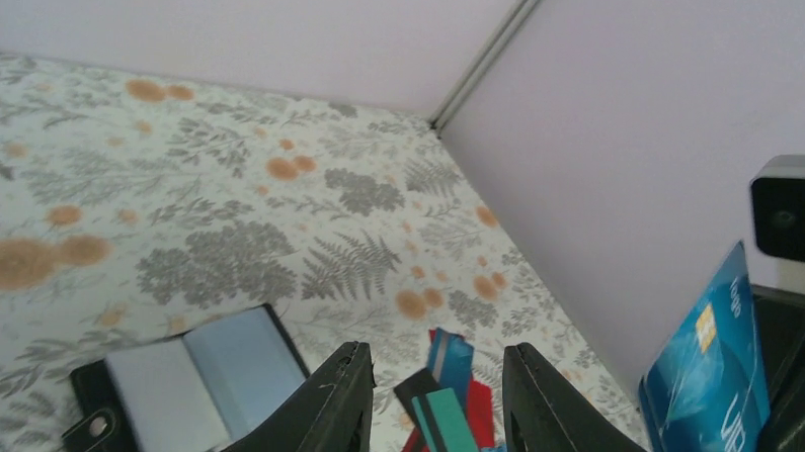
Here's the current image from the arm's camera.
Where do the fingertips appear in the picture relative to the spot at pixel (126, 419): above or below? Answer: Above.
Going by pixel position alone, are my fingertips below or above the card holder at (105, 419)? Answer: Above.
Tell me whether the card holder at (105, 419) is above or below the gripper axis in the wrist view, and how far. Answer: 16.4 centimetres down.
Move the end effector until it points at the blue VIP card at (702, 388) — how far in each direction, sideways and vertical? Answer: 6.5 centimetres right, 1.5 centimetres down.
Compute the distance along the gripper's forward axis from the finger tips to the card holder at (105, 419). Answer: 11.7 centimetres.
